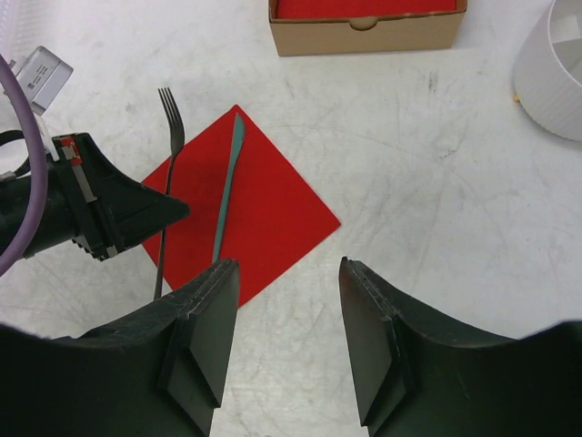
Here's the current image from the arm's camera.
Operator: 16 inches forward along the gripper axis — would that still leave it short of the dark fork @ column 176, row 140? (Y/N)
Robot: N
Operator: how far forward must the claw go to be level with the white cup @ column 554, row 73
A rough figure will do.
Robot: 8 inches
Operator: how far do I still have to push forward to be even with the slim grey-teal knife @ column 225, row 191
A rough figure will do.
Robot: 9 inches
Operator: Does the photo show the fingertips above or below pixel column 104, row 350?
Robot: above
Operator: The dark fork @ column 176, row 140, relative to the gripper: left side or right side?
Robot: left
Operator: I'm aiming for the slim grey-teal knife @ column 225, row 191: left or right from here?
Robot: left
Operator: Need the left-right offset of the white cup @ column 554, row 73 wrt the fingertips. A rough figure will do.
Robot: right 9 inches
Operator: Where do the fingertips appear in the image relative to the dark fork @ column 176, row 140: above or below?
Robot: below
